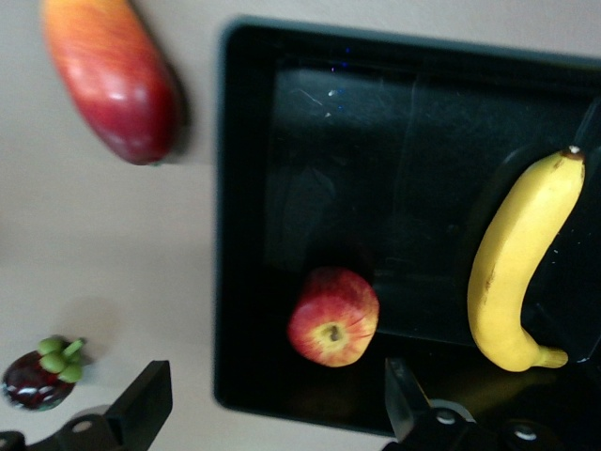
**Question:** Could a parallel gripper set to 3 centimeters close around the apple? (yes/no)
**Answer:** No

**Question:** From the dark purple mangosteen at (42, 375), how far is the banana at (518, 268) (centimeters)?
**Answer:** About 42.3 centimeters

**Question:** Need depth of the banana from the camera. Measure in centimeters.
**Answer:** About 25.4 centimeters

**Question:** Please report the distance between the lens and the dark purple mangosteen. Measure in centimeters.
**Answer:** About 34.2 centimeters

